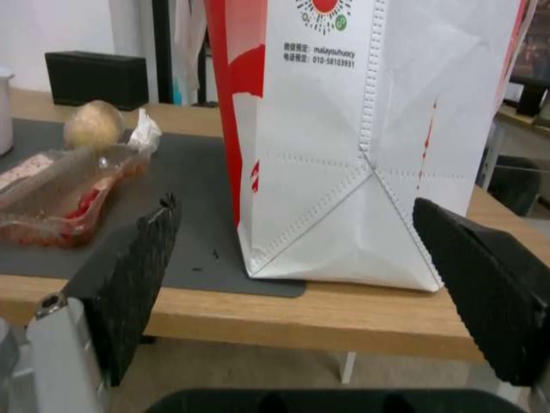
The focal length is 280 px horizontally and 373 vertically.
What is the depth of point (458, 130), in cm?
23.6
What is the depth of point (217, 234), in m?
0.344
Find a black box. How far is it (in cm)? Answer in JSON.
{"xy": [97, 77], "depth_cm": 70.0}
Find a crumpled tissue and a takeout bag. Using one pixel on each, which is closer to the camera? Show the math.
Crumpled tissue: at (144, 132), depth ≈ 49.2 cm
Takeout bag: at (356, 144), depth ≈ 24.4 cm
Compare the depths: 24.4 < 49.2
Closer: takeout bag
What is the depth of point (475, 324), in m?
0.087
